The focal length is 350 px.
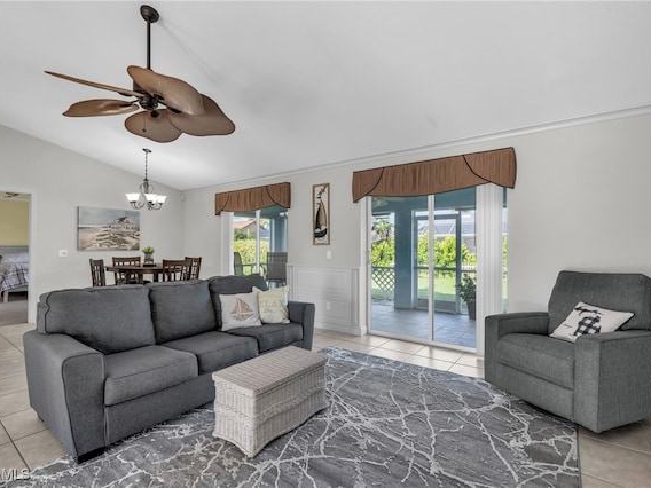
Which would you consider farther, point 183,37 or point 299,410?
point 183,37

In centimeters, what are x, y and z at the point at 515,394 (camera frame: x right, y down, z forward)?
(145, 115, 272)

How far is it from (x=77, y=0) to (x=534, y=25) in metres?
3.29

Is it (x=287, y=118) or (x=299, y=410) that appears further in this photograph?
(x=287, y=118)

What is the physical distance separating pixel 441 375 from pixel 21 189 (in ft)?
21.4

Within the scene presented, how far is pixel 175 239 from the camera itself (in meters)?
7.31

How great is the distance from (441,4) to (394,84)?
0.89 m

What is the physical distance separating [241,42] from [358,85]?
1070 mm

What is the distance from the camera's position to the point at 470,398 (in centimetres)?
285

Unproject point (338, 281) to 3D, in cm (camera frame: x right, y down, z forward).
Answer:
(19, 53, 504)

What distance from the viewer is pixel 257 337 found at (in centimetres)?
303

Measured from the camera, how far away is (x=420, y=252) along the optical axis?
455cm

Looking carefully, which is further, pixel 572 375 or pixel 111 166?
pixel 111 166

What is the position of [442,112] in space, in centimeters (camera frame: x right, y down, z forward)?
(116, -130, 350)

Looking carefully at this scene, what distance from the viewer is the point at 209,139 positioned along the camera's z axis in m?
4.80

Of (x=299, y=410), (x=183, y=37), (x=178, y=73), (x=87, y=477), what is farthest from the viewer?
(x=178, y=73)

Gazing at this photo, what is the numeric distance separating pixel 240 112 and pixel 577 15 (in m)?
3.09

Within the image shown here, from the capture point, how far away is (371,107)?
140 inches

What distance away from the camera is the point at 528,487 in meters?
1.82

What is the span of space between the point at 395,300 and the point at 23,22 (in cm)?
479

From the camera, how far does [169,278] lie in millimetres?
4968

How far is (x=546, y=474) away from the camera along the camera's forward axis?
1917mm

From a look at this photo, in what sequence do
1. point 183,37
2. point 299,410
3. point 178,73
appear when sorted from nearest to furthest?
point 299,410 < point 183,37 < point 178,73
